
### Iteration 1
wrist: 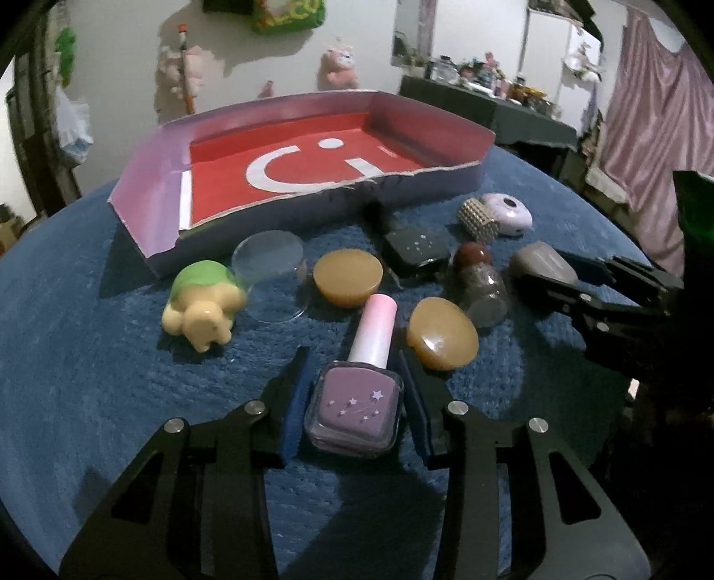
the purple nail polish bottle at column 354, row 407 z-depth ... 0.093 m
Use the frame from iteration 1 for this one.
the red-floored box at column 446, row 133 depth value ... 0.272 m
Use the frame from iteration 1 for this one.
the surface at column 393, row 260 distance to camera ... 0.162 m

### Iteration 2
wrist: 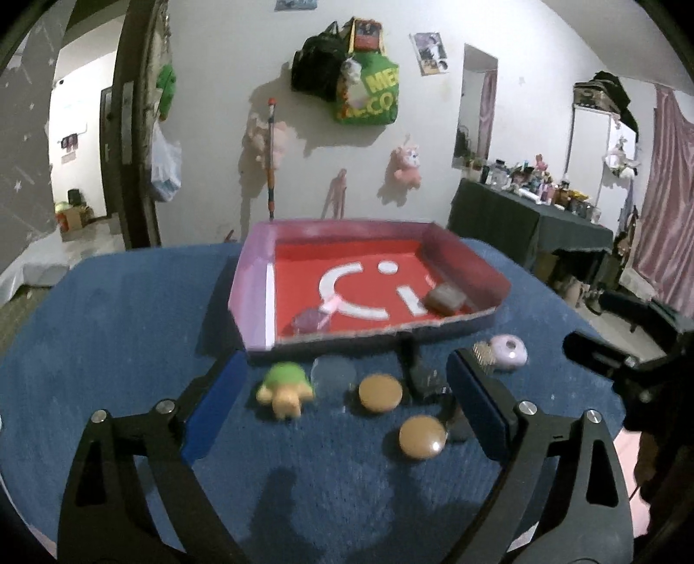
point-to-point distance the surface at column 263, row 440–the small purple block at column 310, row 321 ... 0.132 m
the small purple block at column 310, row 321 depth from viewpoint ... 0.274 m
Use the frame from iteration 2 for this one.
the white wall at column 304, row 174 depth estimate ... 1.337 m

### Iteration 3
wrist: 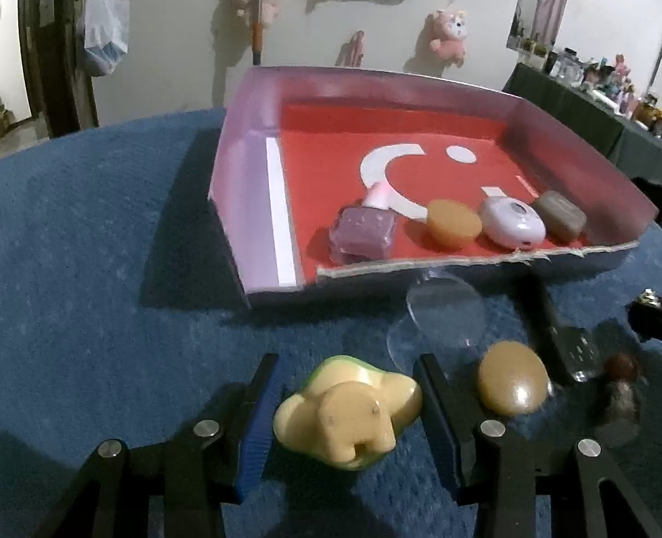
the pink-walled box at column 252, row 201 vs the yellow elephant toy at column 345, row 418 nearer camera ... the yellow elephant toy
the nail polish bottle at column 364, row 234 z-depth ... 0.178 m

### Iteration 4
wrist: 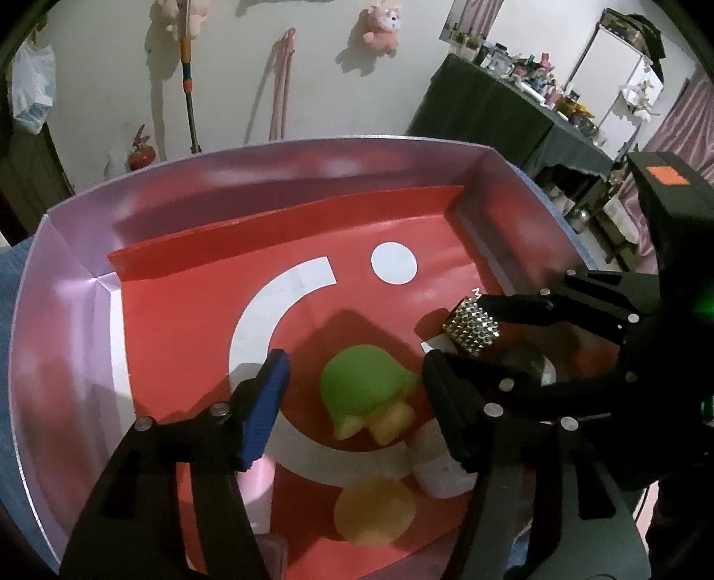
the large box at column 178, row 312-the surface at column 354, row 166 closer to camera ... the large box at column 178, row 312
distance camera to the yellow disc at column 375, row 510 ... 0.091 m
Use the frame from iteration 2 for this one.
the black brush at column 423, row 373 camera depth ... 0.225 m

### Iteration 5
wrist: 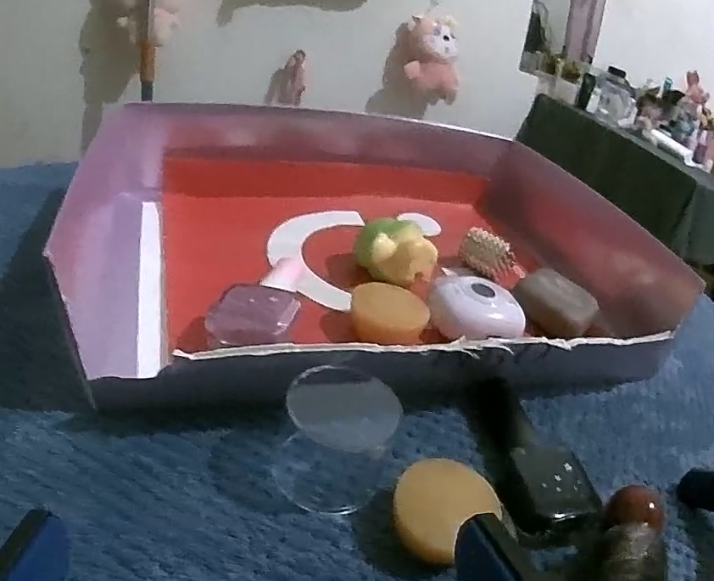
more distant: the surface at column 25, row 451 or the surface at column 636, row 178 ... the surface at column 636, row 178

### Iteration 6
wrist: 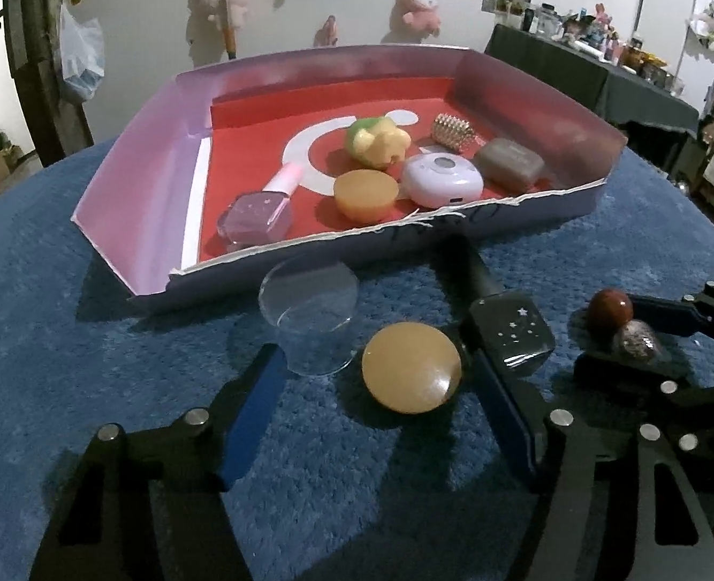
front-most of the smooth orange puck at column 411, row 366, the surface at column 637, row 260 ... the smooth orange puck at column 411, row 366
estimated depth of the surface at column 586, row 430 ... 0.060 m
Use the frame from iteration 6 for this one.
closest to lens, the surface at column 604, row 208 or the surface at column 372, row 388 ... the surface at column 372, row 388
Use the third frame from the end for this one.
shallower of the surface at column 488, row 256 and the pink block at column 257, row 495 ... the pink block at column 257, row 495
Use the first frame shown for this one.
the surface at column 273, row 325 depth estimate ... 0.140 m
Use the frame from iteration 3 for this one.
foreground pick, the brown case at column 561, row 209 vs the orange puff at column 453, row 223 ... the orange puff
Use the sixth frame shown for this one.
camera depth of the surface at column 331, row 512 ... 0.099 m
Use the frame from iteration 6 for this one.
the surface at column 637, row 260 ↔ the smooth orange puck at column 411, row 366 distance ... 0.194 m
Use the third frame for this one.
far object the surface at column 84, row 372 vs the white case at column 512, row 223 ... the white case at column 512, row 223
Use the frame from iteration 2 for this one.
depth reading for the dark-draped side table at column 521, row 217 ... 1.078 m
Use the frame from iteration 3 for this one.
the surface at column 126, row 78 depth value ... 1.002 m
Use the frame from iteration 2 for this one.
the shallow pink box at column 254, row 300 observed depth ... 0.330 m
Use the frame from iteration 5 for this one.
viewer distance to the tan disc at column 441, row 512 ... 0.153 m
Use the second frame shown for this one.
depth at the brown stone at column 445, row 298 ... 0.332 m
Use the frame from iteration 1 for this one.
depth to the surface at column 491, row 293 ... 0.129 m
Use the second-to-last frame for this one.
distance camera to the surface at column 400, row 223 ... 0.292 m
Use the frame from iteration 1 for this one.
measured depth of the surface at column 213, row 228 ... 0.142 m
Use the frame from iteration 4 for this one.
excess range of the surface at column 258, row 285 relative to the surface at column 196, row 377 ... 0.034 m
